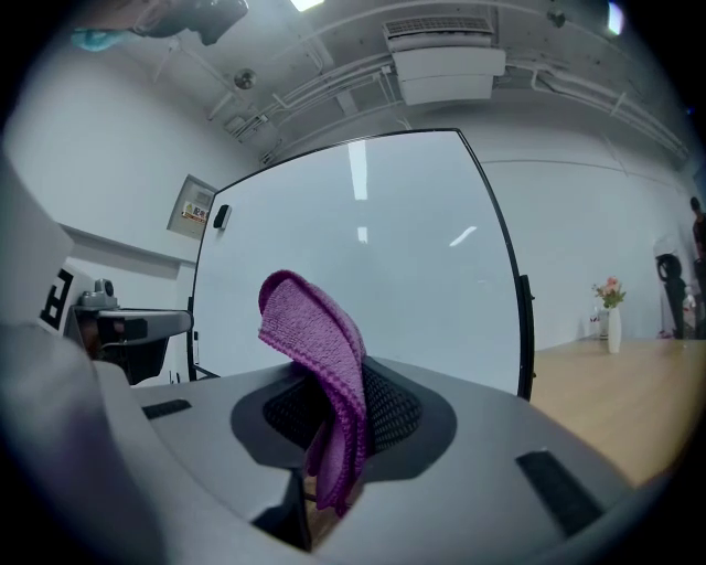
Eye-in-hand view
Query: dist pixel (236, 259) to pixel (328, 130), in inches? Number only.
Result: 74.3
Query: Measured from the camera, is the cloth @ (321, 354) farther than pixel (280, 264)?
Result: no
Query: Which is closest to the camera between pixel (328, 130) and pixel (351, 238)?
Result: pixel (351, 238)
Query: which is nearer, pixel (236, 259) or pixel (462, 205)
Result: pixel (462, 205)
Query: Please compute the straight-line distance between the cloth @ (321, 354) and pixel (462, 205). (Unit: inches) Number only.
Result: 20.1
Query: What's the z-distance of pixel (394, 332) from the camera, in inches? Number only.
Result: 14.7
